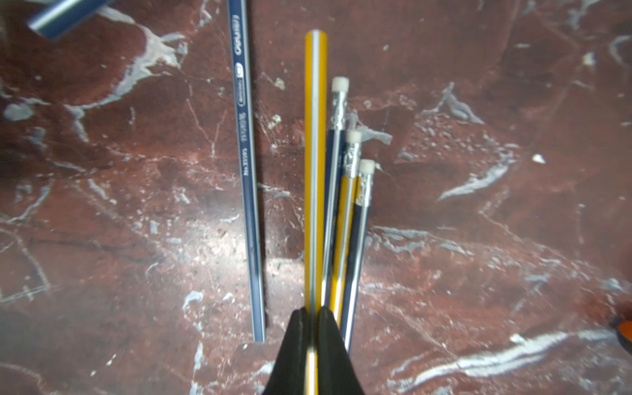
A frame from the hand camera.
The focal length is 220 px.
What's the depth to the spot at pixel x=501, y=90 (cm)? About 9.7 centimeters
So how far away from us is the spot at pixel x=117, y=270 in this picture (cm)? About 12.3 centimeters
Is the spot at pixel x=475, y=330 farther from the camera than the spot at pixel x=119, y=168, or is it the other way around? The spot at pixel x=475, y=330
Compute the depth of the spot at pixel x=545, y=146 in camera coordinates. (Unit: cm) About 10.3 centimeters
